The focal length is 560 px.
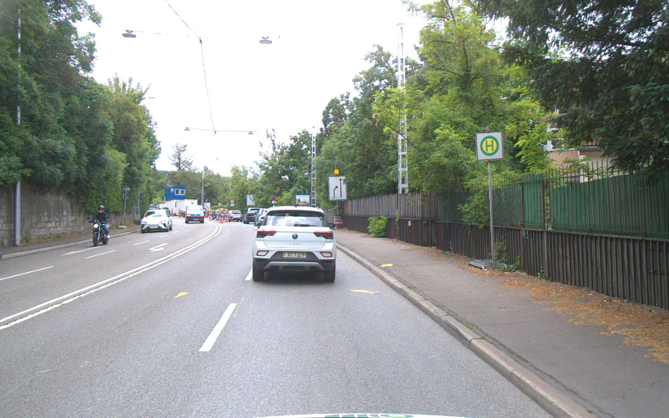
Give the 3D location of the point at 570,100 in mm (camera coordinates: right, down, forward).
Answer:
(2662, -1155, 6497)

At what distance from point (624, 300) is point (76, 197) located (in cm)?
2902

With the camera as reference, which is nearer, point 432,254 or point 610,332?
point 610,332

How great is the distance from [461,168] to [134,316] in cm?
995

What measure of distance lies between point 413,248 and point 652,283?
1182 cm

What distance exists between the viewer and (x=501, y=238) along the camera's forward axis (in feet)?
41.4

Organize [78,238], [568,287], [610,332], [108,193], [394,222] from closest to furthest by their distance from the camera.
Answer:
1. [610,332]
2. [568,287]
3. [394,222]
4. [78,238]
5. [108,193]

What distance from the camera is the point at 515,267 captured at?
11930 millimetres

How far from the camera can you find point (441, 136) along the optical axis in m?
15.3

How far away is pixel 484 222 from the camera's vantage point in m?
14.1

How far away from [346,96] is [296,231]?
25.1 m

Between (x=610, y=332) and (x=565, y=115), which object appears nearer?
(x=610, y=332)

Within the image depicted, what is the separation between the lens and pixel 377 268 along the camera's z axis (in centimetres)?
1407

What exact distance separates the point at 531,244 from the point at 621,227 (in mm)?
3111

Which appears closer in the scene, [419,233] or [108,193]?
[419,233]

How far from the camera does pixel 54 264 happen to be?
16.7 metres

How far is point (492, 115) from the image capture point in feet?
57.7

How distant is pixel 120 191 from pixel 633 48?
131ft

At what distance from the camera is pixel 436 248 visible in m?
18.6

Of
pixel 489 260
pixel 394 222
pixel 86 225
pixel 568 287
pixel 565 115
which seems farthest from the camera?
pixel 86 225

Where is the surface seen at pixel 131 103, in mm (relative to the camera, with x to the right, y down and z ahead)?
(-16455, -7652, 44432)

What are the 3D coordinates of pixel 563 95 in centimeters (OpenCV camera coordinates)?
(267, -125, 672)

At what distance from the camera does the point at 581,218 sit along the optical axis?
9.44 meters
